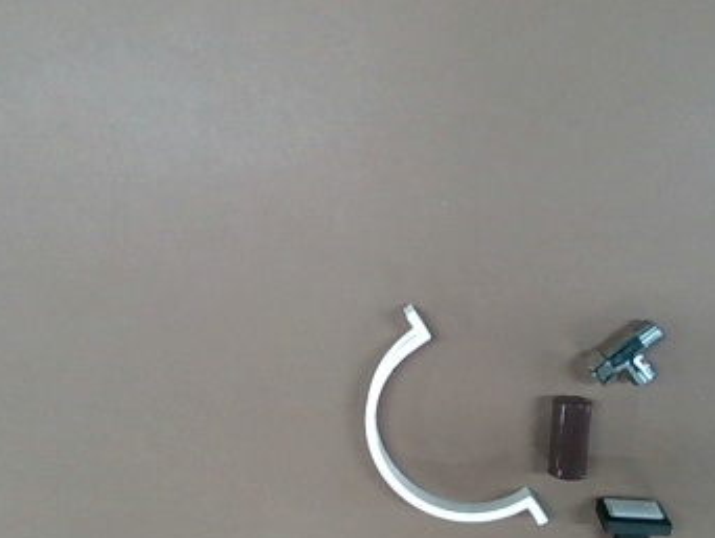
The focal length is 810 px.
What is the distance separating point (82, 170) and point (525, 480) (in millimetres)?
433

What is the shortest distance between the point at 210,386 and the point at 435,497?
20.5 centimetres

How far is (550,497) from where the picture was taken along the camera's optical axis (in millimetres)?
646

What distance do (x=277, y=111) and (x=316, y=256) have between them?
0.378 feet

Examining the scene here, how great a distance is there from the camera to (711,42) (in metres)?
0.612

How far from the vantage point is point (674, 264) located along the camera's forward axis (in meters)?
0.626

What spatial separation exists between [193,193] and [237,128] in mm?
61

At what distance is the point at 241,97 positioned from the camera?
634 mm

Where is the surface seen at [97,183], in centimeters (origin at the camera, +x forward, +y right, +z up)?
(64.5, -20.8, 6.8)

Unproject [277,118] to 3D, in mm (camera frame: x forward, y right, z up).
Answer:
(634, -63, 115)

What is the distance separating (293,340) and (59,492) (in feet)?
0.799

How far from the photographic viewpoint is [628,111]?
2.031 feet

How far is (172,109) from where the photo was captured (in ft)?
2.091

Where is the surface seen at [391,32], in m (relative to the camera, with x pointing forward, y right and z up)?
(0.624, 0.025, 0.177)

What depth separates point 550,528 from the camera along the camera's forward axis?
0.649 meters

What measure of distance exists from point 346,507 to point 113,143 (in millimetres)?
348

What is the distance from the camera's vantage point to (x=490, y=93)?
2.045ft

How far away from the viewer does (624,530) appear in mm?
613
